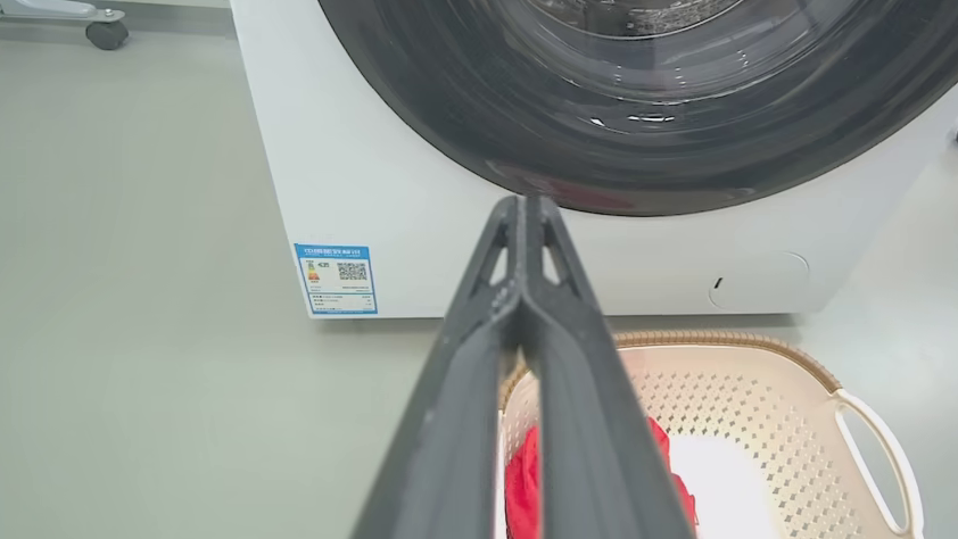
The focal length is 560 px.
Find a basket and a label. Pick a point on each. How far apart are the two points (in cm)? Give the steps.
Basket: at (746, 401), depth ≈ 51.3 cm
Label: at (337, 271), depth ≈ 56.4 cm
Gap in the image plane ≈ 41.3 cm
Depth gap = 56.4 - 51.3 = 5.1 cm
Straight-line distance = √(gap in the image plane² + depth gap²) = √(41.3² + 5.1²) = 41.6 cm
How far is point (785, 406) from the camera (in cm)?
49.2
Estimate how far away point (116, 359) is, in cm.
56.0
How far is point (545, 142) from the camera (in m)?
0.445
